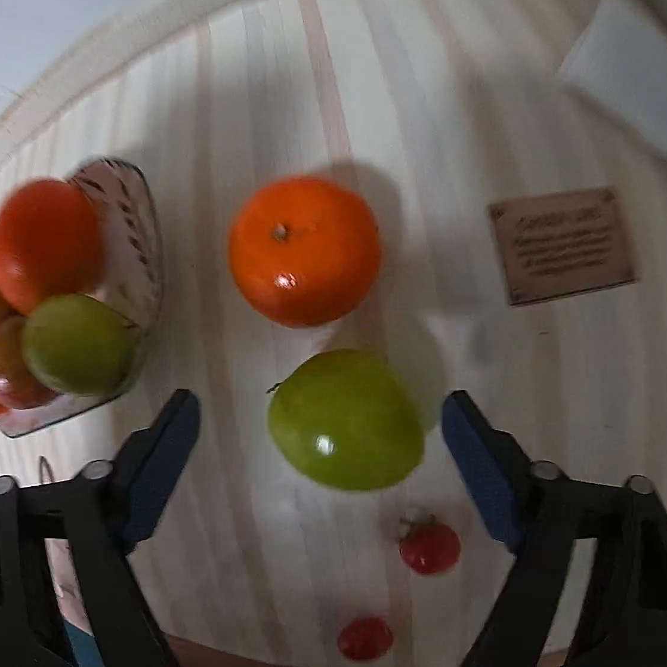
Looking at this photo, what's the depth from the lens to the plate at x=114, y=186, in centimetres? 20
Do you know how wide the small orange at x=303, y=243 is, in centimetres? 6
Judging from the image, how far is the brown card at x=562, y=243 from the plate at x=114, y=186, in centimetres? 25
